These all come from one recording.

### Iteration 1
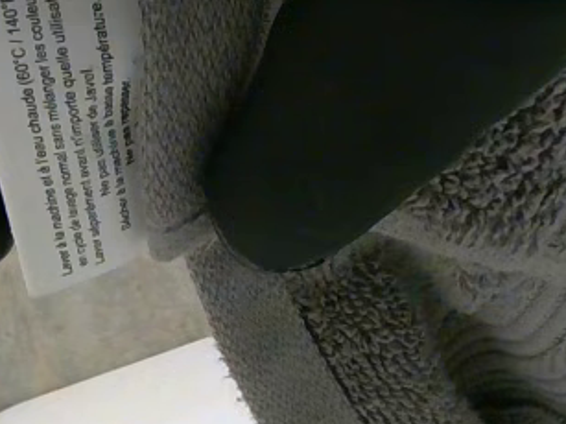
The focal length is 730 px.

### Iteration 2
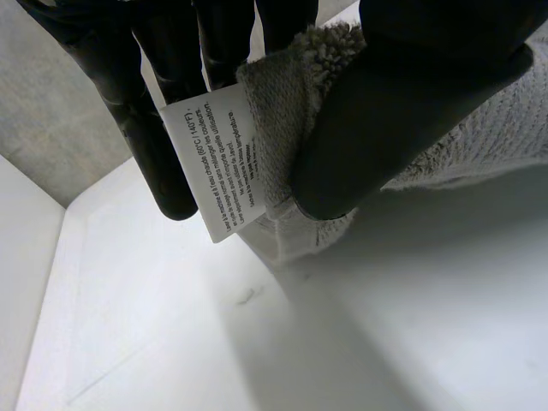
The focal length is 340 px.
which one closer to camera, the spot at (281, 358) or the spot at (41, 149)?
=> the spot at (281, 358)
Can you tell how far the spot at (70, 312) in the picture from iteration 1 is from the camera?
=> approx. 666 millimetres
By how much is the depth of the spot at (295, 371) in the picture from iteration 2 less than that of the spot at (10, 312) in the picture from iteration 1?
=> 442 millimetres
